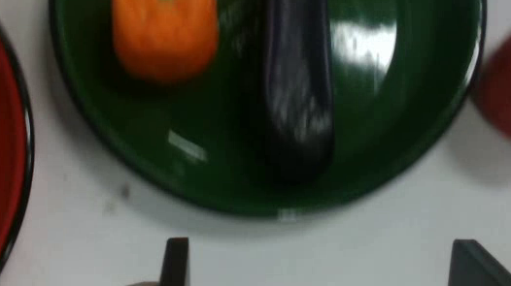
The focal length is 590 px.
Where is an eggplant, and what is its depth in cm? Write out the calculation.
Pixel: (296, 74)
Endpoints: (263, 51), (329, 48)
Size in the image = sqrt((329 - 263)^2 + (51 - 48)^2) = 66 px
Real size: about 3.3 cm
Depth = focal length * real size / size in the image = 590 * 3.3 / 66 = 29.5 cm
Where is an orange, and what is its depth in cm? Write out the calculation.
Pixel: (165, 12)
Endpoints: (111, 16), (215, 11)
Size in the image = sqrt((215 - 111)^2 + (16 - 11)^2) = 104 px
Real size: about 5.0 cm
Depth = focal length * real size / size in the image = 590 * 5.0 / 104 = 28.4 cm
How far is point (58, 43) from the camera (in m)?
0.29
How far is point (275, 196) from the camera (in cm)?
29.9
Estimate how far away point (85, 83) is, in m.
0.29
